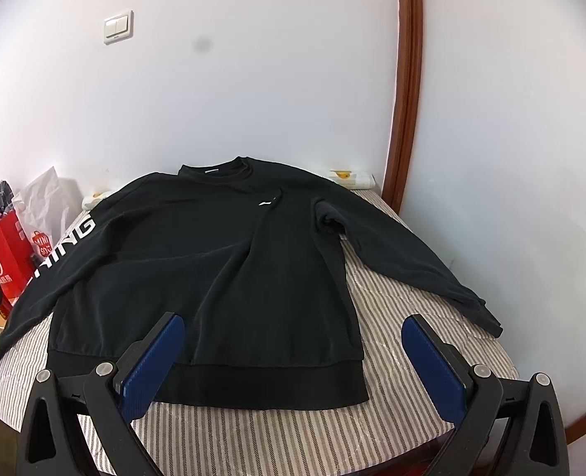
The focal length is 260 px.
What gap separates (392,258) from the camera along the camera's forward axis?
0.444 metres

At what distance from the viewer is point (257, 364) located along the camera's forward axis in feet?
0.883

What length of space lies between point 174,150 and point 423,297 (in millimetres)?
695

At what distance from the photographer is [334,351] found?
28.2 centimetres

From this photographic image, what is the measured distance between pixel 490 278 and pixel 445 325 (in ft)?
0.919

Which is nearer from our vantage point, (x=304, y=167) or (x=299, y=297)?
(x=299, y=297)

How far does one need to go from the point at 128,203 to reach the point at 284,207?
408 millimetres

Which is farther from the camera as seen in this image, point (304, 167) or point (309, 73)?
point (304, 167)

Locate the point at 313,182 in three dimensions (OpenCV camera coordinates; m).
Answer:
(0.052, -0.144, 0.653)

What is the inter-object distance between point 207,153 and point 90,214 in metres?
0.376

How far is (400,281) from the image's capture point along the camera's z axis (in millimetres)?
395

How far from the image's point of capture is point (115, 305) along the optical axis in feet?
1.048

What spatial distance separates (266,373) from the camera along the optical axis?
259 mm

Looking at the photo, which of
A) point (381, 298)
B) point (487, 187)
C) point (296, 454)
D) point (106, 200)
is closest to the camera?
point (296, 454)

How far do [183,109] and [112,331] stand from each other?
1.891 ft

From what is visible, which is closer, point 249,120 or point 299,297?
point 299,297

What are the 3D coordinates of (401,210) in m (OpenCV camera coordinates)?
(0.362, -0.092, 0.803)

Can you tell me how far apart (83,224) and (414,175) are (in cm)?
95.7

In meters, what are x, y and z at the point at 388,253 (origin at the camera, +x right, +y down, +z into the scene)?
(0.175, 0.029, 0.452)

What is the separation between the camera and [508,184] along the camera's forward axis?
38.3 centimetres

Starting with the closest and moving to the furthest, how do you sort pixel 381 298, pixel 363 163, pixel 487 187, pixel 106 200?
pixel 381 298
pixel 487 187
pixel 106 200
pixel 363 163

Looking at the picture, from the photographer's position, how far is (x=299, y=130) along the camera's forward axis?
0.694 metres

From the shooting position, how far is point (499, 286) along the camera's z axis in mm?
429
